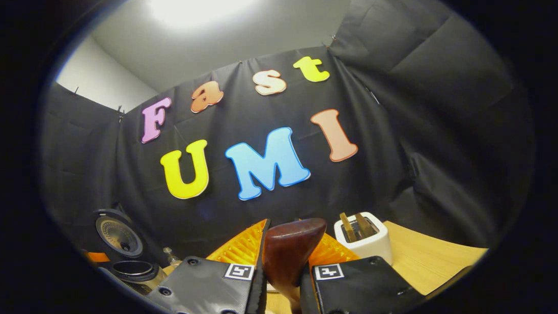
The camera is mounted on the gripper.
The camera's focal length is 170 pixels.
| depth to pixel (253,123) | 31.3in. |
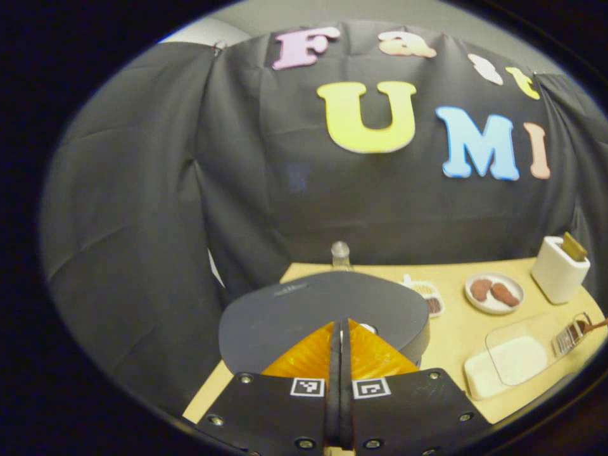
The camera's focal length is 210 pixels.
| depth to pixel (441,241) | 25.8in. |
